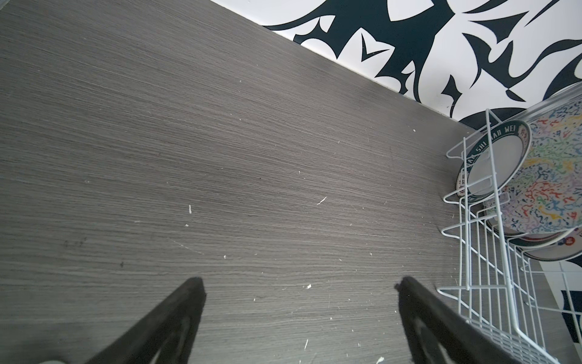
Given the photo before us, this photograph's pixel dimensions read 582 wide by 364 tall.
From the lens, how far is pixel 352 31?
46.8cm

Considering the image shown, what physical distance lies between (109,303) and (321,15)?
1.800ft

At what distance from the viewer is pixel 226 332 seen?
8.50 inches

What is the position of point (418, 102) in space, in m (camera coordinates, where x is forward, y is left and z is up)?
(0.588, -0.345, 0.192)

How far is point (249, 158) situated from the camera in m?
0.30

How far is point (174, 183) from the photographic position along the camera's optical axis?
9.67 inches

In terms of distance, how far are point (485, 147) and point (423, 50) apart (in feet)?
0.85

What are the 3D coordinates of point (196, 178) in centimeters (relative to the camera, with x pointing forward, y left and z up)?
(25.8, 13.0, -0.5)

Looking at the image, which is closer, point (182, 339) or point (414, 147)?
point (182, 339)

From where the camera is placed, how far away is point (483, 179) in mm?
406

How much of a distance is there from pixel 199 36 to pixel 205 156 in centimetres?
21.2

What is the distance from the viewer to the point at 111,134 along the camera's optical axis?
236 mm

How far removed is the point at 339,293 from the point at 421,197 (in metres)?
0.28

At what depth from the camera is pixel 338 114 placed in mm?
423

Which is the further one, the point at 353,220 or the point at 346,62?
the point at 346,62

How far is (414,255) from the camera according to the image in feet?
1.21

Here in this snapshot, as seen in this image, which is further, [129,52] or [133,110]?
[129,52]

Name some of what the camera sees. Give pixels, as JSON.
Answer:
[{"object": "multicolour squiggle plate", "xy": [547, 183]}, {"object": "rack", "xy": [473, 284]}]
